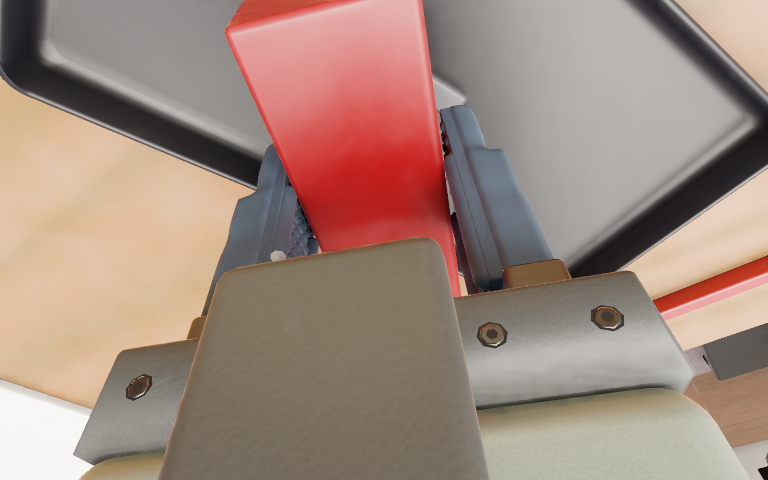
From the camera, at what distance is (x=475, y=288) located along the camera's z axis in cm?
11.6

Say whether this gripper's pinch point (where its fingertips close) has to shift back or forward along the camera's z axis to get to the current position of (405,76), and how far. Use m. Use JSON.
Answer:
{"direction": "back", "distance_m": 0.051}

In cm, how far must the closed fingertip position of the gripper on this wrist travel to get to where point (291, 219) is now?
4.8

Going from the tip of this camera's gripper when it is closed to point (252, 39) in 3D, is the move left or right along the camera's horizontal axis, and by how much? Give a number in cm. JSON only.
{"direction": "left", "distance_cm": 2.6}

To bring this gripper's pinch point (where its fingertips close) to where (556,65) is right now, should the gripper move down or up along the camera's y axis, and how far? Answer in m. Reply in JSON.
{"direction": "up", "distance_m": 0.040}

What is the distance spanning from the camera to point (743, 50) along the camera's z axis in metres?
0.175

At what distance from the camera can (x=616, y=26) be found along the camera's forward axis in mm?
163

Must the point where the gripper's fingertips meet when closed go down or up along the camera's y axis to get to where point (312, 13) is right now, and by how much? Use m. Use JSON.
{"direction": "up", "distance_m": 0.020}

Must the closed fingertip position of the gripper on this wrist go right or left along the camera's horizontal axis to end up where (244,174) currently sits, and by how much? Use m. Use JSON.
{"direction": "left", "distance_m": 0.055}

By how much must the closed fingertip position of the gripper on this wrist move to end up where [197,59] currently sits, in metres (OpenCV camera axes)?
(-0.068, -0.039, 0.009)

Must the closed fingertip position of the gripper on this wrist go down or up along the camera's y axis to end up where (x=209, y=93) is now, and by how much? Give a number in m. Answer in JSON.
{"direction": "up", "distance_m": 0.030}

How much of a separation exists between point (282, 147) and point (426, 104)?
40 millimetres

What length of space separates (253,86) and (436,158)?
0.169 feet

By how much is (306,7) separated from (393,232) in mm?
70

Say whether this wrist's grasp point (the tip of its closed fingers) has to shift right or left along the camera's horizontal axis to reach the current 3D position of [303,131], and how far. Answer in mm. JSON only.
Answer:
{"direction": "left", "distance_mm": 18}

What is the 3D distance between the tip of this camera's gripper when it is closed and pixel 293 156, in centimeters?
4.3

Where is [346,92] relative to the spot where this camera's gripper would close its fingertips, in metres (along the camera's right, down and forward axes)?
(-0.006, -0.007, -0.049)

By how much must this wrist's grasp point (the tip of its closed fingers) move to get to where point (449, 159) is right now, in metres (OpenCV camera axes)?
(0.022, 0.007, -0.033)

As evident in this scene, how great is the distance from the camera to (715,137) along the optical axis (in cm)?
20.0

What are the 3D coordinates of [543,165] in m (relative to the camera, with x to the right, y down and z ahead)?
(0.076, -0.036, 0.206)
